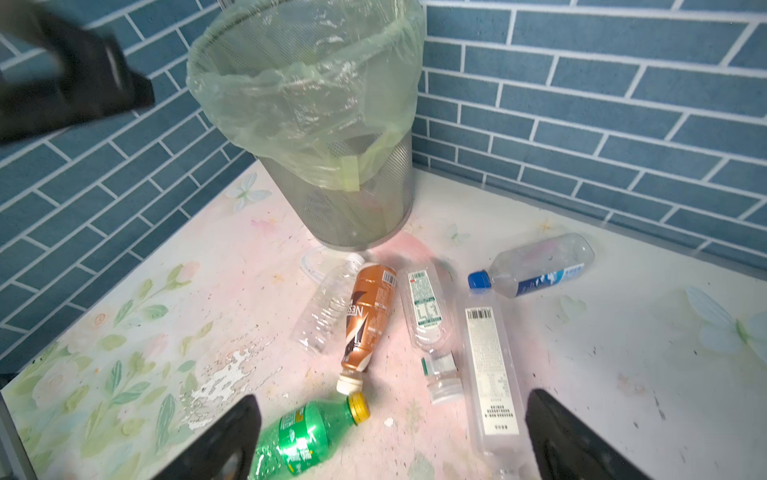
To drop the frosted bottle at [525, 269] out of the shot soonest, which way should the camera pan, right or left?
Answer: left
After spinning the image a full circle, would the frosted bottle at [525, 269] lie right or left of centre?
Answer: right
